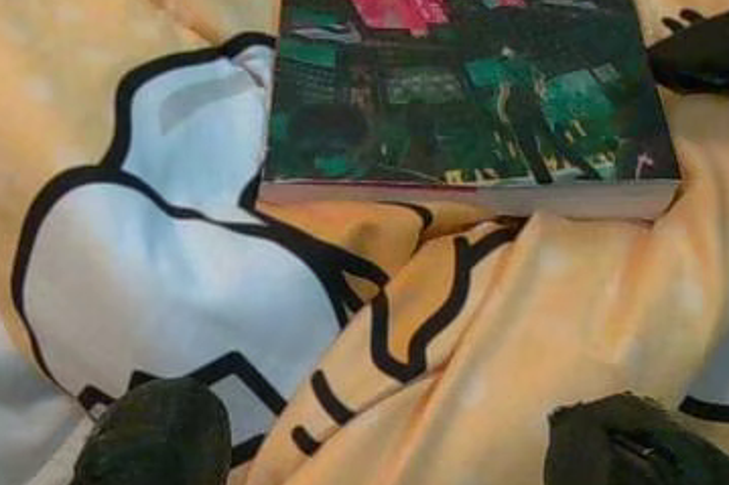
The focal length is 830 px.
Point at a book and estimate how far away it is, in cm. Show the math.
Location: (464, 63)
Edges: (279, 37), (643, 48)
Apparent size = √((643 − 279)² + (48 − 37)²) = 364 px
Physical size ≈ 12.9 cm
Depth = focal length × physical size / apparent size = 830 × 12.9 / 364 = 29.4 cm
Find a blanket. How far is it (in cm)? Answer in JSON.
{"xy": [65, 29], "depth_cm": 26.4}
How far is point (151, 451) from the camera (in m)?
0.078
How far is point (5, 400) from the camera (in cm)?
28.6
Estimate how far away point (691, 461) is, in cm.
7.7
